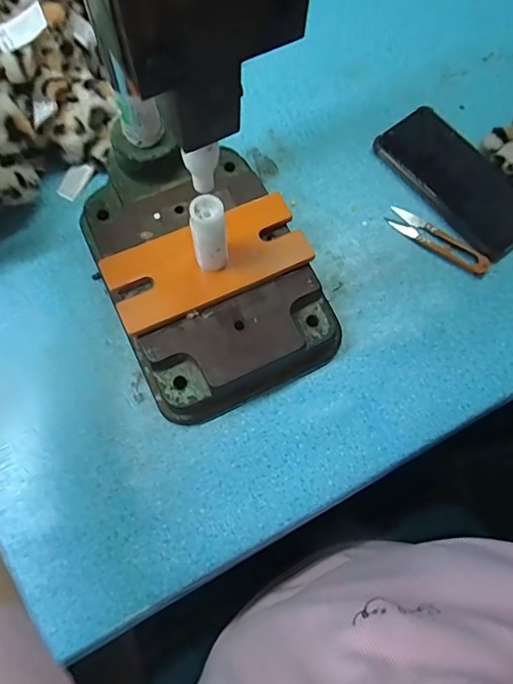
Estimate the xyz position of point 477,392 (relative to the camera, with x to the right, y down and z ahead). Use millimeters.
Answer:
(191, 43, 402)

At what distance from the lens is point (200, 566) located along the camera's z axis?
0.347 metres

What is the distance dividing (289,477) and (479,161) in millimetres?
361

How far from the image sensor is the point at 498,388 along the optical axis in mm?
403

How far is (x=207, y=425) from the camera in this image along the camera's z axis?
15.05 inches

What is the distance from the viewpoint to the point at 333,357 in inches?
15.91

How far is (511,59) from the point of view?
52.3cm

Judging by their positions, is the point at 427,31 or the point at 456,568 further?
the point at 427,31

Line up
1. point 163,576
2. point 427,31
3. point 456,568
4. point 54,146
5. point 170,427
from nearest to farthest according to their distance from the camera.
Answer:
point 456,568 → point 163,576 → point 170,427 → point 54,146 → point 427,31

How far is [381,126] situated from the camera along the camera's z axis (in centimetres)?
49.2

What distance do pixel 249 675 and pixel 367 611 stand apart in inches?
2.81

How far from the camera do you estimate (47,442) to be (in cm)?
37.2

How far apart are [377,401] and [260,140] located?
0.939 ft

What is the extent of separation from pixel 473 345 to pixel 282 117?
0.300m

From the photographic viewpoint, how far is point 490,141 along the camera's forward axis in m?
0.470

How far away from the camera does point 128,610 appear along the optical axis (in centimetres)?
33.4

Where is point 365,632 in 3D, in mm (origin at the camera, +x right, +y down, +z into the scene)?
(58, 153, 245)

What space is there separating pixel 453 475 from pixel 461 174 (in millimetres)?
335

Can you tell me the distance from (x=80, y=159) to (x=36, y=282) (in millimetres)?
126

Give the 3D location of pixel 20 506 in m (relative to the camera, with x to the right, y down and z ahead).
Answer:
(-0.179, 0.125, 0.354)

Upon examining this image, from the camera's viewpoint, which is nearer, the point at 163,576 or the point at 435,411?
the point at 163,576

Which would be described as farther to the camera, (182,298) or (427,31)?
(427,31)

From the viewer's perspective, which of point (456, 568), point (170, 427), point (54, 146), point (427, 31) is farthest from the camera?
point (427, 31)
